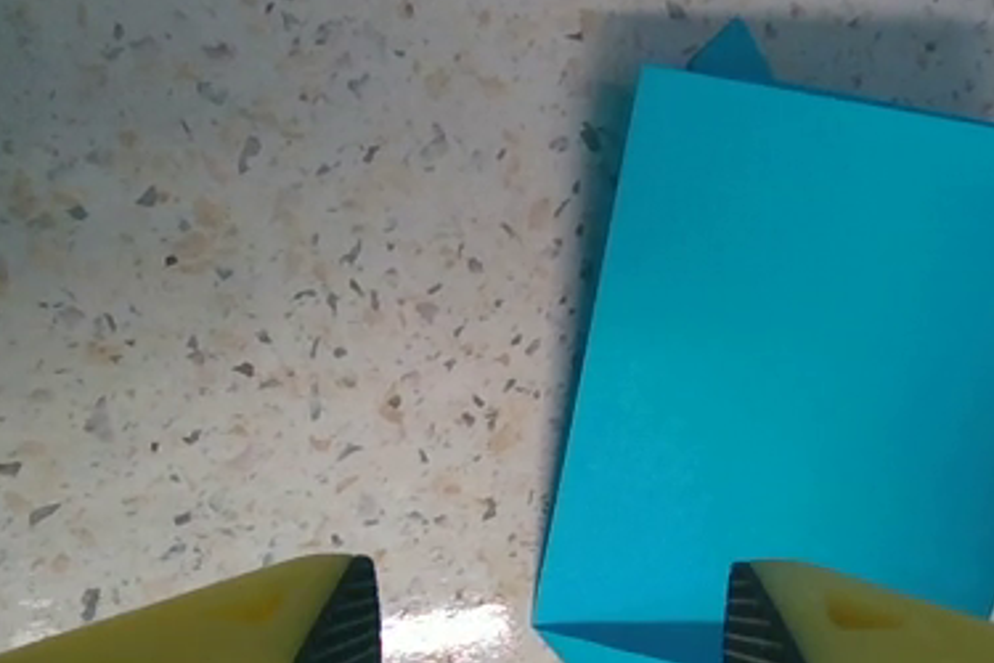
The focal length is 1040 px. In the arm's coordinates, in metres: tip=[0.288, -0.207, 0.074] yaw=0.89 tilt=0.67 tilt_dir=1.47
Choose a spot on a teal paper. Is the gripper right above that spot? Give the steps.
Teal paper: pixel (852, 293)
Spot straight below the gripper: (308, 422)
Gap right in the picture ≈ 0.087 m
Gap up in the picture ≈ 0.013 m
Picture right, in the arm's axes = (cos(yaw), sin(yaw)) = (cos(0.89), sin(0.89)) = (0.629, 0.777)
Picture up, in the arm's axes = (-sin(yaw), cos(yaw)) = (-0.777, 0.629)
Move = gap right * picture right + gap up * picture up = 0.087 * (0.629, 0.777) + 0.013 * (-0.777, 0.629) = (0.045, 0.076) m
Goal = tip + move = (0.288, -0.207) + (0.045, 0.076) = (0.333, -0.131) m
Length of the move = sqrt(0.045^2 + 0.076^2) = 0.088 m
Lined up (within 0.02 m)? 0.088 >= 0.02, so no
